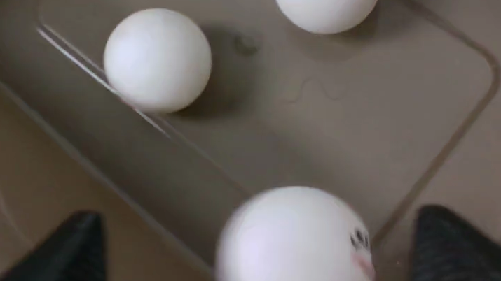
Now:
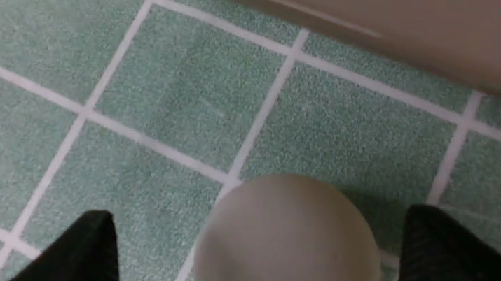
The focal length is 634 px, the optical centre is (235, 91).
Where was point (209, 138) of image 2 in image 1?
hidden
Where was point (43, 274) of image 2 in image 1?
on the gripper
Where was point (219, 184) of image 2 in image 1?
out of view
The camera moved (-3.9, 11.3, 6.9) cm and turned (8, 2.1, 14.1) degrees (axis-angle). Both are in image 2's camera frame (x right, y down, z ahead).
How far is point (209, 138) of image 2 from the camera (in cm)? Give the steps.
In image 1: hidden, so can't triangulate
Depth ≈ 19.5 cm
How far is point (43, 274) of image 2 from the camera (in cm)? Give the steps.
In image 1: it moves with the camera, so can't triangulate
Depth ≈ 8.9 cm
